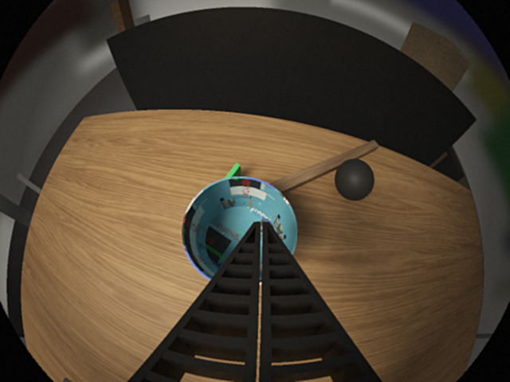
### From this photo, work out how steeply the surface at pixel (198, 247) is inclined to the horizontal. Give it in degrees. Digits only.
85

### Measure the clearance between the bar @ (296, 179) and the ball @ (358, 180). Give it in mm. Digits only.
9

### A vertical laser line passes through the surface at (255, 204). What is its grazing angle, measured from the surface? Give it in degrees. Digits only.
7

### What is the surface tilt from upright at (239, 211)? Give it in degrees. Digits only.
89

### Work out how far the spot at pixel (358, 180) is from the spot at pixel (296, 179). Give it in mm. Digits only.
92

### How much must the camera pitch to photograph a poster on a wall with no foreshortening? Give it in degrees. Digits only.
64

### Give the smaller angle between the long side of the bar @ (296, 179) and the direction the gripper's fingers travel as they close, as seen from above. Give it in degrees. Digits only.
27

